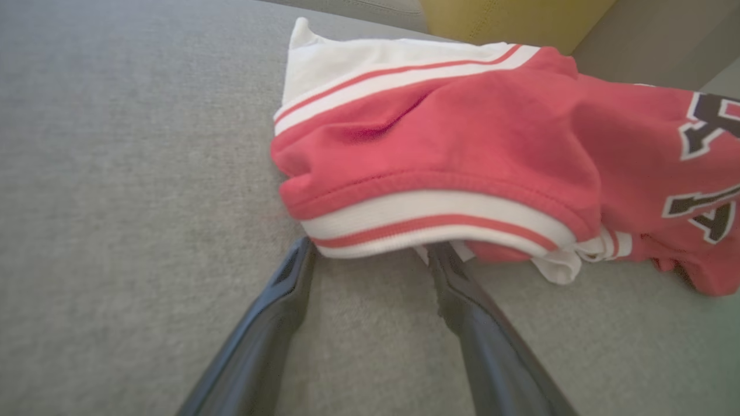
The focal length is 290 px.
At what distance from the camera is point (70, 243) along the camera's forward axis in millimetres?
75

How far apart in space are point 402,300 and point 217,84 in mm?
125

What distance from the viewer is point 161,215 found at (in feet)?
0.29

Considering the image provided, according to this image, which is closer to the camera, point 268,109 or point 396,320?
point 396,320

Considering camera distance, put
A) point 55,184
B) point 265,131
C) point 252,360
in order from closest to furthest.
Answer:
1. point 252,360
2. point 55,184
3. point 265,131

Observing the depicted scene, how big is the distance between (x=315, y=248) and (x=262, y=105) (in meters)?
0.08

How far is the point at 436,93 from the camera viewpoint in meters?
0.10

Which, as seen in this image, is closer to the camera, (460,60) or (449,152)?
(449,152)

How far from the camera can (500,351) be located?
0.197 ft

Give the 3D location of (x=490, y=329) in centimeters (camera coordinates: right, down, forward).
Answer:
(2.8, 2.9, 6.5)

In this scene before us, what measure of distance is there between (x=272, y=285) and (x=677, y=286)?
23.6 cm

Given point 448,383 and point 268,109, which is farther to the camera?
point 268,109

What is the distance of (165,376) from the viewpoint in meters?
0.07

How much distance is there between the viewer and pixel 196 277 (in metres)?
0.08

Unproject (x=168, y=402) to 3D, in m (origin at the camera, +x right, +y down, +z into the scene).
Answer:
(-0.048, 0.047, 0.064)

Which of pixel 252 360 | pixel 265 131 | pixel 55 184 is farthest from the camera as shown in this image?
pixel 265 131

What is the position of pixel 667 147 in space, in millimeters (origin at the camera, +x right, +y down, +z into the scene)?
(98, -20, 90)

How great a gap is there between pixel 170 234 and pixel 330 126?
6.0 centimetres

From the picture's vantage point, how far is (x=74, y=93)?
0.342 ft

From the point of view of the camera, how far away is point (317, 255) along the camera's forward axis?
98mm

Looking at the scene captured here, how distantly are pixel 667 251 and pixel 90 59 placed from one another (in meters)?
0.30

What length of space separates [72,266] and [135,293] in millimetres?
18

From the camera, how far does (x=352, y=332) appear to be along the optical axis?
0.09m
